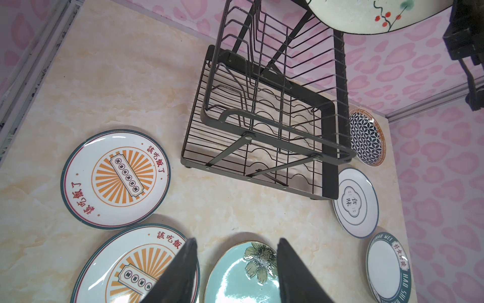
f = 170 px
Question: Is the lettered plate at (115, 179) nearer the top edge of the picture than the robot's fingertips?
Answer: Yes.

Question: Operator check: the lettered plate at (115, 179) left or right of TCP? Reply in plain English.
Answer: Left, judging by the image.

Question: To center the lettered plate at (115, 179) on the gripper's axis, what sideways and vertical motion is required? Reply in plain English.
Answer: Go 238 mm left and 108 mm down.

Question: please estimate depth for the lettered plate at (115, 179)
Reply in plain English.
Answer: About 332 mm from the camera.

